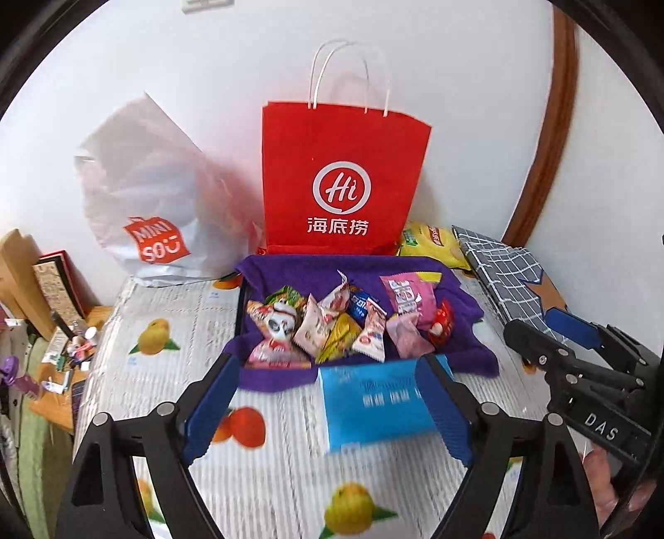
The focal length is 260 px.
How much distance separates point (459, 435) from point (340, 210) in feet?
1.144

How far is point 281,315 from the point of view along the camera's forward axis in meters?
0.284

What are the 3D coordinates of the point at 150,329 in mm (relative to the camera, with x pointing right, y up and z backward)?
(-271, -63, -318)

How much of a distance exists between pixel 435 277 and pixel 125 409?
0.489 meters

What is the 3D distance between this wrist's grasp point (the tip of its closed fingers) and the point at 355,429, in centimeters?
12.9

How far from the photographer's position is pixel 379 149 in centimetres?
30.7

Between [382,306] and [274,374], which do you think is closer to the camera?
[274,374]

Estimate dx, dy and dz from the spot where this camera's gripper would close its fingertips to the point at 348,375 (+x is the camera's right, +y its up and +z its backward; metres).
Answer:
(0.021, -0.053, -0.119)

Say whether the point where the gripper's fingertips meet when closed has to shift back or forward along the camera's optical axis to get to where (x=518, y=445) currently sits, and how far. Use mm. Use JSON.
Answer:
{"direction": "back", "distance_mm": 77}

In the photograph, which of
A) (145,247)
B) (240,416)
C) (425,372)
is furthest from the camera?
(145,247)

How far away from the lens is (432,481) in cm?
21.4

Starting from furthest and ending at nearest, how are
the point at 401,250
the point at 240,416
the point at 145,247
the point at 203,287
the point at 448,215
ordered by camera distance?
1. the point at 448,215
2. the point at 401,250
3. the point at 203,287
4. the point at 145,247
5. the point at 240,416

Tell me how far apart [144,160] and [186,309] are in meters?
0.232

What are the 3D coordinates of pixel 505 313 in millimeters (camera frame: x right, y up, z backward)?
(323, -45, -382)

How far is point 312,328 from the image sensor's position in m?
0.311

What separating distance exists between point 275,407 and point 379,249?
11.79 inches

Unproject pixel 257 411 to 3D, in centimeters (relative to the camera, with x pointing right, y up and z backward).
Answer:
(-8.2, -14.4, -26.6)

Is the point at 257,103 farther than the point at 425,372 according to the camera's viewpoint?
Yes

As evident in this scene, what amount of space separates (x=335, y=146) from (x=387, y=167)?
0.081m

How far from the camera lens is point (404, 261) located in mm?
446

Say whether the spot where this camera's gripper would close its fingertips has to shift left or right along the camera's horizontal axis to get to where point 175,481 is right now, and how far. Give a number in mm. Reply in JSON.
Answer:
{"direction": "left", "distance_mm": 39}

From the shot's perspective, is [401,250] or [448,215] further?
[448,215]

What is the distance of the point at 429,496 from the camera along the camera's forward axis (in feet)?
0.654

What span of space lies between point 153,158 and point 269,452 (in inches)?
14.20

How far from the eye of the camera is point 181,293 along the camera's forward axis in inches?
14.82

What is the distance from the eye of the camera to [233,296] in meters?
0.385

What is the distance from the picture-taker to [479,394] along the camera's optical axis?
0.298 meters
